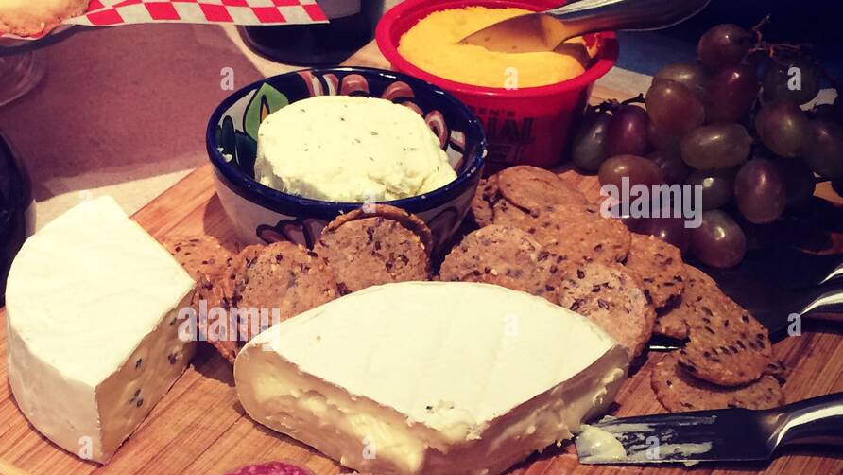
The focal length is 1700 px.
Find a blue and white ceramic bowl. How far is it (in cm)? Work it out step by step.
Position in the image: (310, 212)
Edge pixels: (213, 160), (483, 144)
Span in pixels = sqrt((483 - 213)**2 + (160 - 144)**2) = 270 px
Real span ~ 10.7 cm
Depth = focal length * real span / span in pixels = 1700 * 10.7 / 270 = 67.4 cm
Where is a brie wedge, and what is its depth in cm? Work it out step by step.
Position in the image: (431, 378)
Edge pixels: (237, 386), (624, 374)
Span in pixels = sqrt((624 - 237)**2 + (386 - 374)**2) = 387 px
Real span ~ 13.6 cm
Depth = focal length * real span / span in pixels = 1700 * 13.6 / 387 = 59.7 cm
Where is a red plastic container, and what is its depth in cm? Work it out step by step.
Position in the image: (503, 107)
Edge pixels: (401, 2), (571, 128)
Span in pixels = sqrt((571 - 401)**2 + (128 - 2)**2) = 212 px
Real span ~ 8.8 cm
Depth = focal length * real span / span in pixels = 1700 * 8.8 / 212 = 70.6 cm
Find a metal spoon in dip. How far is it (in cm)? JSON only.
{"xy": [604, 14], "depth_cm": 70.6}
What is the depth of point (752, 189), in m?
0.655
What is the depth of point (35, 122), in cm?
79.4
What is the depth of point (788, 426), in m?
0.597
